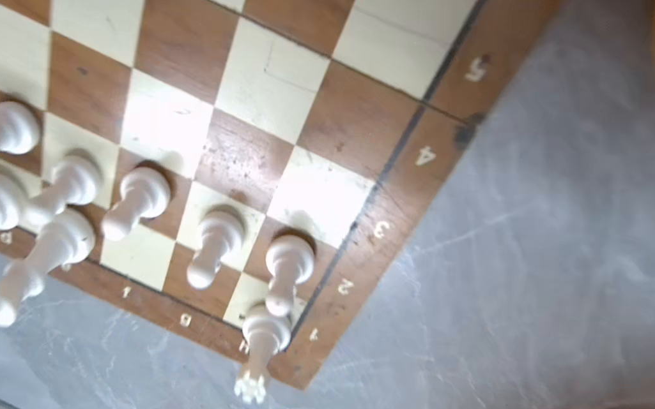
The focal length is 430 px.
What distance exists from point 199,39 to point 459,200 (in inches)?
3.65

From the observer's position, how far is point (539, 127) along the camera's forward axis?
0.432ft

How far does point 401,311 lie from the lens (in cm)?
17.1

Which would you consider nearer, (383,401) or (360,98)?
(360,98)

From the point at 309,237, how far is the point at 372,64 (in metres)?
0.06

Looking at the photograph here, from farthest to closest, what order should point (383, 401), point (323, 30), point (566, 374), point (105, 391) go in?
point (105, 391), point (383, 401), point (566, 374), point (323, 30)

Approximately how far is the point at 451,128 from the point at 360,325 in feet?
0.30

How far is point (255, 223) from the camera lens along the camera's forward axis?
5.49 inches

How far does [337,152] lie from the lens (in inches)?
4.88

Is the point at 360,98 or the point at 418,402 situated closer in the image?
the point at 360,98

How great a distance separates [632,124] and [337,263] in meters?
0.09

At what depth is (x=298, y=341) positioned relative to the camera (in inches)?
6.43

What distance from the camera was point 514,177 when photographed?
0.459 ft

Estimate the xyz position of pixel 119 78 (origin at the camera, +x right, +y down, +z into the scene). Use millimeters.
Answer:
(-61, -35, 120)

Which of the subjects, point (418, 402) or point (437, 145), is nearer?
point (437, 145)

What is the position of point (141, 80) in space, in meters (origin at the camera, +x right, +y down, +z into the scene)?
(-0.054, -0.034, 0.119)

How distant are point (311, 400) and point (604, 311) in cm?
12.3

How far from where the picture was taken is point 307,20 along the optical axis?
108 mm

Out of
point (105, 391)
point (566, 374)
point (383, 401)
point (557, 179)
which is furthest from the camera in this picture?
point (105, 391)

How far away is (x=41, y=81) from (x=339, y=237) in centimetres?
10.2

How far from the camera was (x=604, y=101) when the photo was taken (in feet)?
0.41

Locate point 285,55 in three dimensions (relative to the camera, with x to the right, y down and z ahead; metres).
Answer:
(-0.012, -0.037, 0.112)

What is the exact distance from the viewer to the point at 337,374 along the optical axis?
0.632ft
